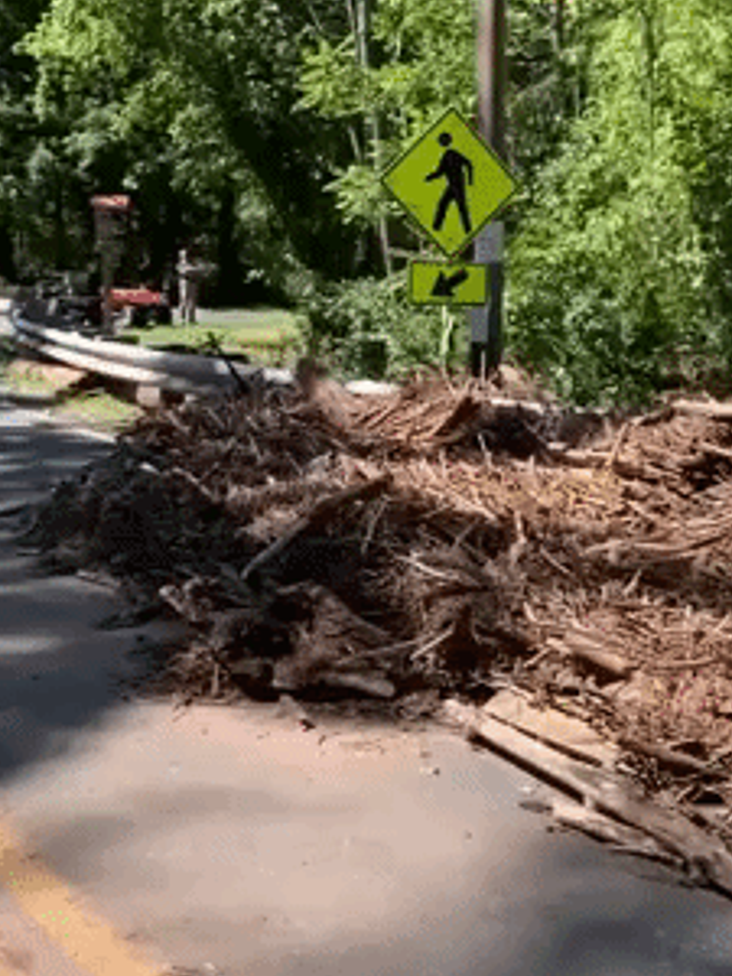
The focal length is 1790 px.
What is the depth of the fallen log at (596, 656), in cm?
630.7
